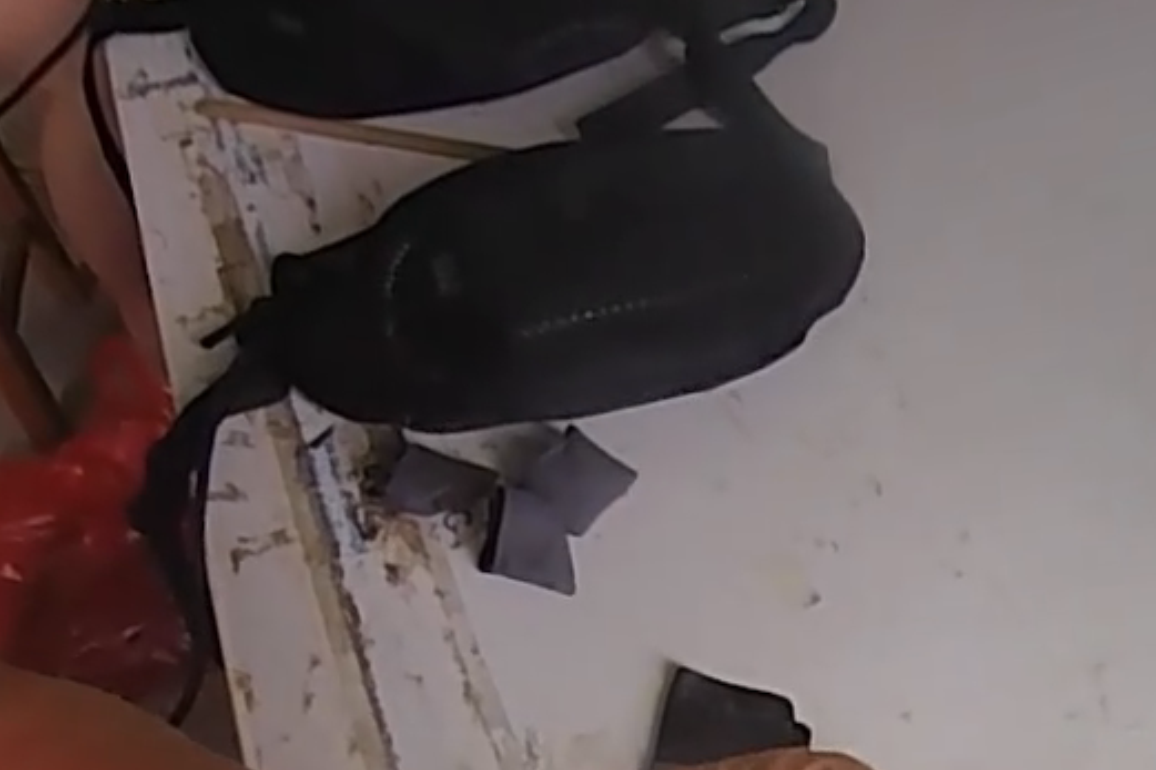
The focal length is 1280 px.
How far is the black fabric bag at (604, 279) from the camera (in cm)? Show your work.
Endpoints: (272, 323), (863, 238)
True size: about 27.6 cm
Size in the image = sqrt((863 - 272)^2 + (323 - 238)^2) = 597 px
Depth = focal length * true size / size in the image = 1280 * 27.6 / 597 = 59.2 cm
